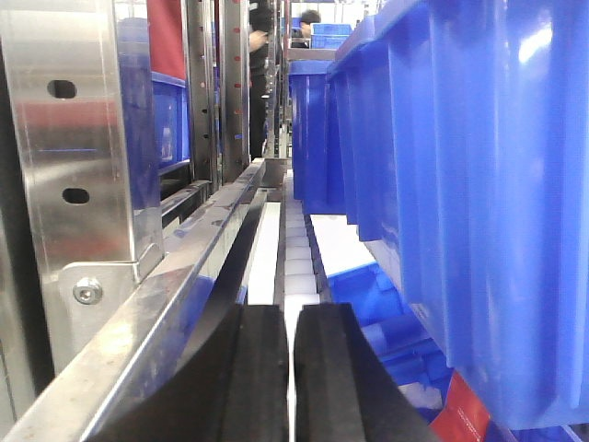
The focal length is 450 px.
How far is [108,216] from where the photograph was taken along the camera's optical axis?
231 mm

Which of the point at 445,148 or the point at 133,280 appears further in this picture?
the point at 133,280

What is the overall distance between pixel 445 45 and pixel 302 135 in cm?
36.0

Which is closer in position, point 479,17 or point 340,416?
point 340,416

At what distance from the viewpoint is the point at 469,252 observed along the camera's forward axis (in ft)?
0.630

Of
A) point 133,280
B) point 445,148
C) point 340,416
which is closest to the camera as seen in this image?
point 340,416

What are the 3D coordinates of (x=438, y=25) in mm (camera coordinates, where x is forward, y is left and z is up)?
(185, -63, 71)

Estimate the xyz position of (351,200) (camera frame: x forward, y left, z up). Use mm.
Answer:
(427, -65, 0)

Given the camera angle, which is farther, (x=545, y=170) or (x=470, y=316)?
(x=470, y=316)

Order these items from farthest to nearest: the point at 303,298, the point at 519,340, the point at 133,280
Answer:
the point at 303,298, the point at 133,280, the point at 519,340

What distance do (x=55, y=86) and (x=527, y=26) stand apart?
0.627 feet

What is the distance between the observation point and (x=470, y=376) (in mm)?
199

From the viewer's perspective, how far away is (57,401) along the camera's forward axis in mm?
187

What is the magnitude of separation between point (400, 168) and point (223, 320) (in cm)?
17.7

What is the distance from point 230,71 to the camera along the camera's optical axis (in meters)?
0.982

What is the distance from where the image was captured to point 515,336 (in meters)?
0.168

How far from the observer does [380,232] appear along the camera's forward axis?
1.117 feet

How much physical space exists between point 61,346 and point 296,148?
0.372 m

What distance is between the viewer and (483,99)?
163mm

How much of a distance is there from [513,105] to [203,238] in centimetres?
24.9

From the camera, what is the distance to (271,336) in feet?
0.296

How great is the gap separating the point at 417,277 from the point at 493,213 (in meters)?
0.096

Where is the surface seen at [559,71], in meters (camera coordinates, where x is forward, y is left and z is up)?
(0.147, -0.089, 0.041)
